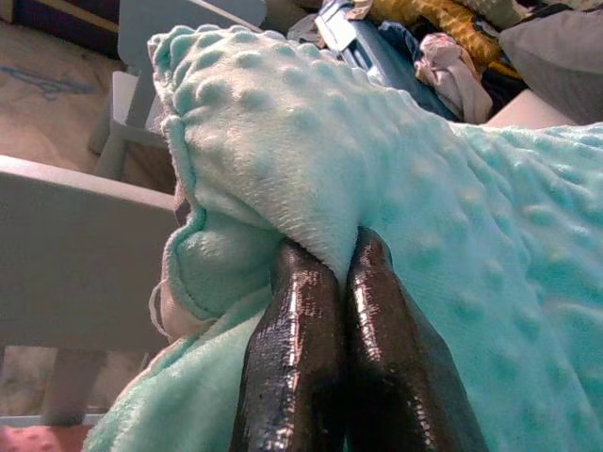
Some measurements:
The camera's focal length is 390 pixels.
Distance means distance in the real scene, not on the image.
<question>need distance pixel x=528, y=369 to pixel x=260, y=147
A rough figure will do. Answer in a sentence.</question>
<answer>I'd say 0.10 m.</answer>
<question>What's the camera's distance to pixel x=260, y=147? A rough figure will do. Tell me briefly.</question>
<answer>Somewhere near 0.10 m.</answer>
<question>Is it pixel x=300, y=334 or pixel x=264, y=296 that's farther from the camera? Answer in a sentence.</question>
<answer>I think pixel x=264, y=296.</answer>
